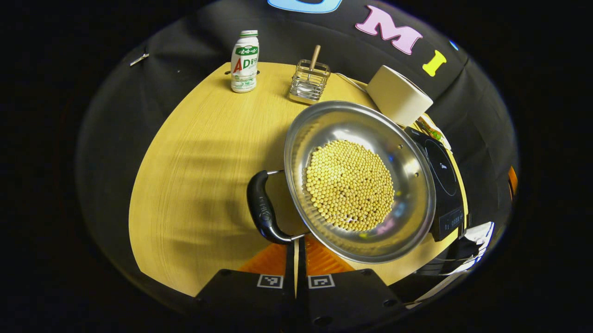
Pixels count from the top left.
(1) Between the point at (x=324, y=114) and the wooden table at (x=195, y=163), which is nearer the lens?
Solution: the wooden table at (x=195, y=163)
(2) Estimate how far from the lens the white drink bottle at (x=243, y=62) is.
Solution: 22 centimeters
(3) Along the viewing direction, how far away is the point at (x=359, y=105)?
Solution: 24 centimeters
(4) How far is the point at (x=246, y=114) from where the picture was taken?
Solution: 27 centimeters
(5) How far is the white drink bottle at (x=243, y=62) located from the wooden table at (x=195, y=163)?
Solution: 25 centimeters
